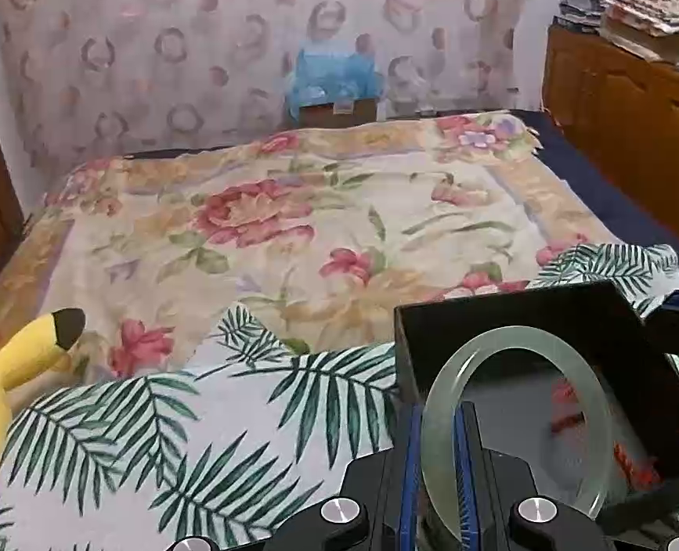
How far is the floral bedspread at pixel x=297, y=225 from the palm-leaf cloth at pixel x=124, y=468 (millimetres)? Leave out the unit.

760

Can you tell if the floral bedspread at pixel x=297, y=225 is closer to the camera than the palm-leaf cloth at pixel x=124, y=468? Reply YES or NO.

NO.

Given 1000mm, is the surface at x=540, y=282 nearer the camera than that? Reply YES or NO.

YES.

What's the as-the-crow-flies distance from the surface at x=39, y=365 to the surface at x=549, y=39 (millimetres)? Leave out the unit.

2217

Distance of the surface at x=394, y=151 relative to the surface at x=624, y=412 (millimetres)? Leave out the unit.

1064

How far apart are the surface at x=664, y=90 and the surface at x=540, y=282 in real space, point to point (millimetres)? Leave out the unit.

1160

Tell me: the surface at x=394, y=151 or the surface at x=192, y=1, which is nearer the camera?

surface at x=394, y=151

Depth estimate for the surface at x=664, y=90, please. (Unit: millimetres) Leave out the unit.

1253

